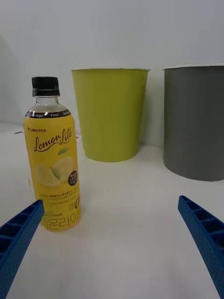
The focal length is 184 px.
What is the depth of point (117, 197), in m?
0.34
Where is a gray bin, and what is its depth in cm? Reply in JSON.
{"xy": [195, 121], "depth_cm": 35.1}
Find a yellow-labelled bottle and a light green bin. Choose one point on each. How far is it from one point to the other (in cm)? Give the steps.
Yellow-labelled bottle: at (53, 153), depth ≈ 21.8 cm
Light green bin: at (111, 114), depth ≈ 43.3 cm
Difference across the image ≈ 11.2 cm
Depth difference = 43.3 - 21.8 = 21.5 cm
Straight-line distance = sqrt(difference across the image^2 + depth difference^2) = sqrt(11.2^2 + 21.5^2) = 24.2 cm
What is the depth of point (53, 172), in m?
0.23
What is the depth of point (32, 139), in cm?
21.2
